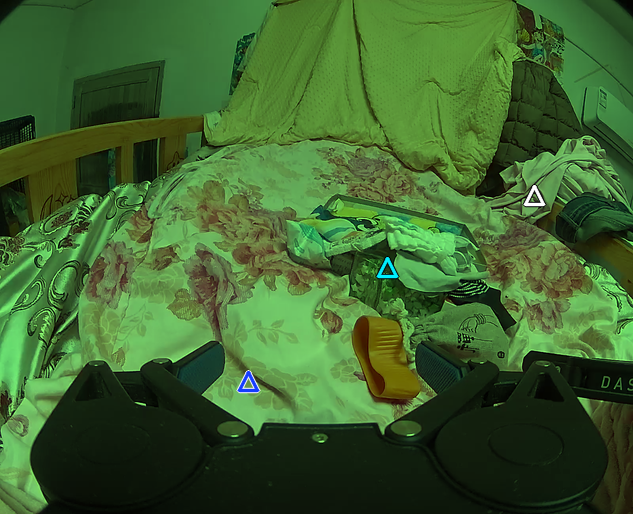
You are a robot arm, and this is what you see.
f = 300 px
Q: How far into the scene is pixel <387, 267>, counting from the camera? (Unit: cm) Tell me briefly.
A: Roughly 38.0 cm from the viewpoint.
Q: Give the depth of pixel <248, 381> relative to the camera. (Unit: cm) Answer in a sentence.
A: It's 24.9 cm away.
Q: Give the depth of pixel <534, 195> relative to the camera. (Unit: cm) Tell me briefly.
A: Roughly 65.6 cm.
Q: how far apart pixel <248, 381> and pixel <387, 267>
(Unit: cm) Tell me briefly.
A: 22.7 cm or so.
